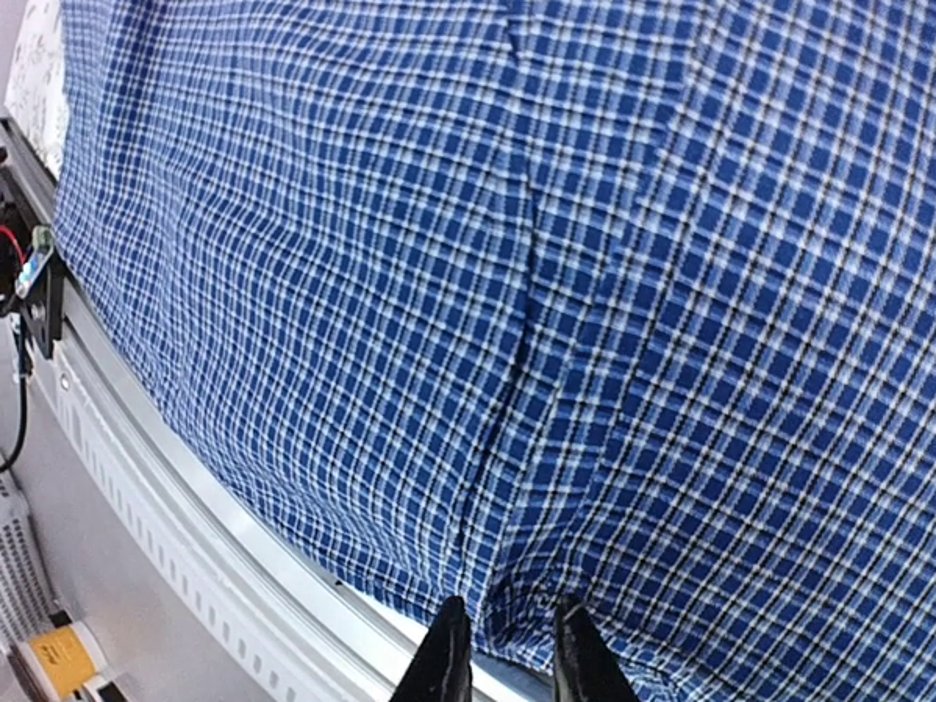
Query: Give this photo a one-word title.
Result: Plaid
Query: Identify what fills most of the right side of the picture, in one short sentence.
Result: It is a blue, white and black checked fabric.
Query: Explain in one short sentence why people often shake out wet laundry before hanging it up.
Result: Shaking it out loosens creases, so it dries with fewer wrinkles.
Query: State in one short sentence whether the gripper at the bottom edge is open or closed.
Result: The gripper is open, with a gap between its two dark fingertips.
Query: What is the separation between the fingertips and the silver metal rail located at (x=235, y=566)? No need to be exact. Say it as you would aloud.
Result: Fifteen centimetres.
